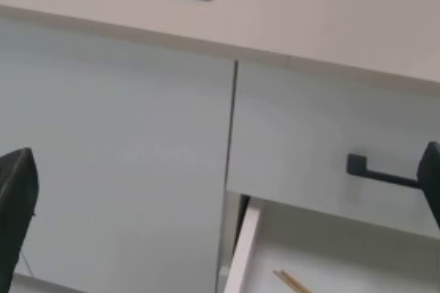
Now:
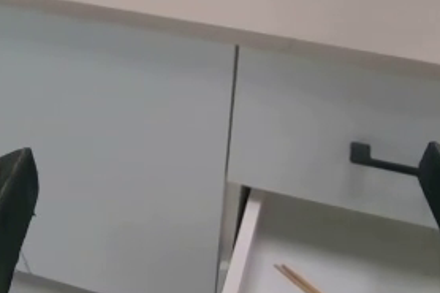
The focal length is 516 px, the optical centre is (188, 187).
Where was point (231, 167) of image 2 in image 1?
[231, 176]
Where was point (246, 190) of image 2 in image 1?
[245, 199]
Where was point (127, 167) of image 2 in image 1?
[128, 175]
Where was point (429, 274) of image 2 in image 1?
[426, 280]
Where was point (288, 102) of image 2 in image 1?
[286, 115]
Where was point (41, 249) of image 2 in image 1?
[43, 253]
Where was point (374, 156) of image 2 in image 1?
[370, 167]
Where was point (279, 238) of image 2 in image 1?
[278, 245]
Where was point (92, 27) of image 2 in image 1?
[95, 42]
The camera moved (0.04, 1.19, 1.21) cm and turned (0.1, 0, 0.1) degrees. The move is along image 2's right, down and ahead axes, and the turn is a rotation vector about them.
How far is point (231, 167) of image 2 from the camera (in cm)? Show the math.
Match in image 1: (231, 176)
Lens distortion: small
Corrected for the turn = (231, 176) rotated by (-0.1, 0, -0.1) degrees = (231, 177)
Disparity in y = 177 - 167 = 10 px
Pixels from centre = 177 - 187 = -10 px
Depth = (focal length * move down - pixels from centre * move ahead) / disparity = (516 * 1.19 - (-10) * 1.21) / 10 = (614.04 - (-12.1)) / 10 = 626.14 / 10 = 62.6 cm
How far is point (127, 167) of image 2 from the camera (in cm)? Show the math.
Match in image 1: (128, 175)
Lens distortion: small
Corrected for the turn = (128, 175) rotated by (-0.1, 0, -0.1) degrees = (128, 176)
Disparity in y = 176 - 167 = 9 px, too small to triangulate
Depth by eye ~ 67.4 cm
